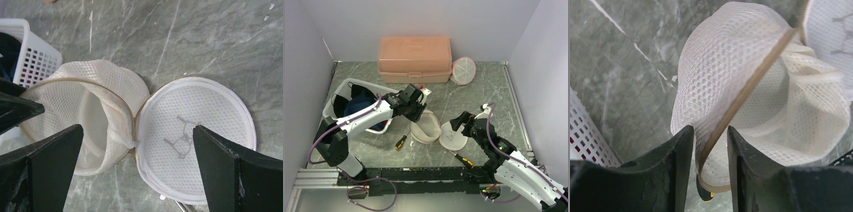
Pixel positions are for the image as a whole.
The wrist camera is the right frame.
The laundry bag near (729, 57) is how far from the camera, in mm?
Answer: 123 millimetres
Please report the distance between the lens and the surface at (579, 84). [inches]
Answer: 9.7 inches
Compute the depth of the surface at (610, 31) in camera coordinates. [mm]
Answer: 228 millimetres
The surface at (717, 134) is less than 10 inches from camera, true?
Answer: yes
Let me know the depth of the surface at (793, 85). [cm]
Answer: 22.9 centimetres
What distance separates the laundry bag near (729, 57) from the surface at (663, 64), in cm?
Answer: 13.9 centimetres
